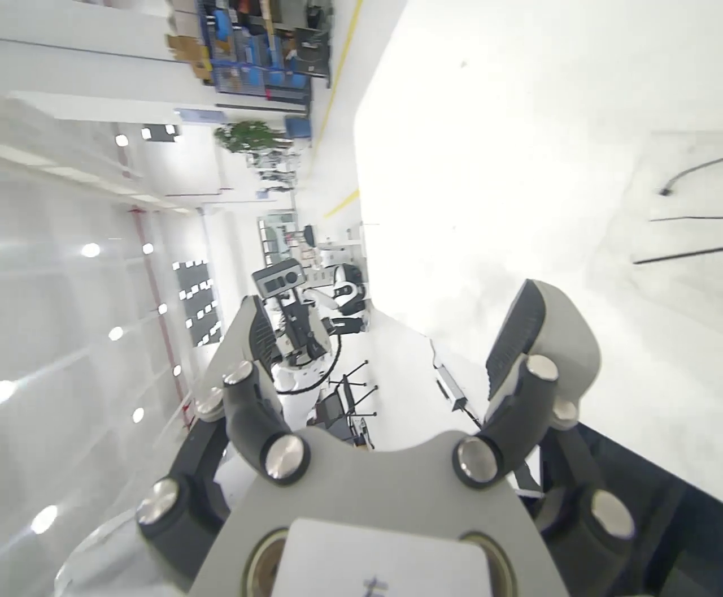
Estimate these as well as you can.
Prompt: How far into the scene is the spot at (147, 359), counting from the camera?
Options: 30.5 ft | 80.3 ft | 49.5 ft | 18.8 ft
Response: 18.8 ft

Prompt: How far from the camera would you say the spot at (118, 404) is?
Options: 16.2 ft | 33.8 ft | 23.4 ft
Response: 16.2 ft

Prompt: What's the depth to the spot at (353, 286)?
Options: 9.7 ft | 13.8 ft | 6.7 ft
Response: 9.7 ft

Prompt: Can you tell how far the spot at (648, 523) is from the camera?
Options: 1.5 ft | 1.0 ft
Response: 1.5 ft

